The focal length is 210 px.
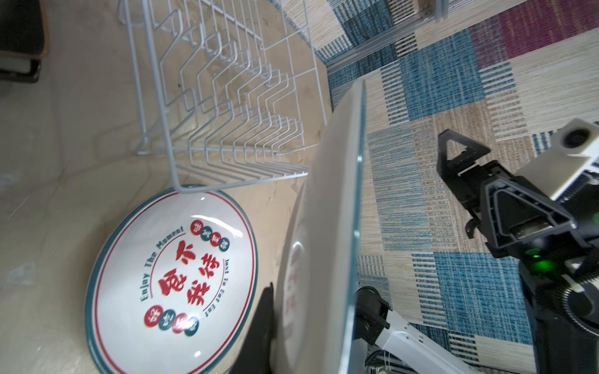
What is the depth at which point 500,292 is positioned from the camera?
22.13 inches

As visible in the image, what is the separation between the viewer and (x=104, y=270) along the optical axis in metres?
0.19

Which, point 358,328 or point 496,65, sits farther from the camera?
point 496,65

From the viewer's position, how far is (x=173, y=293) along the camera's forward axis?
0.790 feet

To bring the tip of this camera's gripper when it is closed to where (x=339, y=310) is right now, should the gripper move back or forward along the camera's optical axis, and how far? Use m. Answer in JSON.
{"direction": "back", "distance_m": 0.046}

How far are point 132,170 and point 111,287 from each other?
115mm

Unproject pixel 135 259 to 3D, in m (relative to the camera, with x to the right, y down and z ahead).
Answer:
(-0.157, 0.077, 0.217)

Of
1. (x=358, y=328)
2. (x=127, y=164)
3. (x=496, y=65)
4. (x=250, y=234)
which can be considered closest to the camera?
(x=127, y=164)

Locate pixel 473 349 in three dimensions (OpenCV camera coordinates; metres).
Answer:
(0.526, 0.447, 0.592)

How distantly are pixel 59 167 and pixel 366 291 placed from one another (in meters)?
0.53

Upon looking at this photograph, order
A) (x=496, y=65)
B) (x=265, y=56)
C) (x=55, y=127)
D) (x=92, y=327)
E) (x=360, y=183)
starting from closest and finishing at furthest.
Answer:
(x=360, y=183) → (x=92, y=327) → (x=55, y=127) → (x=265, y=56) → (x=496, y=65)

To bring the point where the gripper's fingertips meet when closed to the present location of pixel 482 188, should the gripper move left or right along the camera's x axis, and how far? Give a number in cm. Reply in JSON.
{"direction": "right", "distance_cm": 20.0}

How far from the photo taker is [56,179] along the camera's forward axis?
0.19 meters

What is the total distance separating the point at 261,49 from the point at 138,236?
43.3 centimetres

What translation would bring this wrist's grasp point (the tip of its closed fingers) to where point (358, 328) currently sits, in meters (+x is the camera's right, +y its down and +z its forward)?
(0.143, 0.228, 0.326)

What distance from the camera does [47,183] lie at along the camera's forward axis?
184mm

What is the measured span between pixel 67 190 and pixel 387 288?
83.8 cm

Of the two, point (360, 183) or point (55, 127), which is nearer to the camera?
point (360, 183)

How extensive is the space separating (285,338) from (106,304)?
212 mm

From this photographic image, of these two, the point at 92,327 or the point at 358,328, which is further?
the point at 358,328

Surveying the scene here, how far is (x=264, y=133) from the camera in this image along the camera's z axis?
441 millimetres

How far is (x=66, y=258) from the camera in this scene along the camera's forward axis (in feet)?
0.61

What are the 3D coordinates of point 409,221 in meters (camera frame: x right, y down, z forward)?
(0.404, 0.127, 0.691)

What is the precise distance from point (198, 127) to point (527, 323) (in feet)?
2.88

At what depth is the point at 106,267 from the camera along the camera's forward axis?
188mm

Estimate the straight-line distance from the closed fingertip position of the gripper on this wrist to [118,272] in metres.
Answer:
0.20

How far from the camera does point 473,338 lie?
23.31 inches
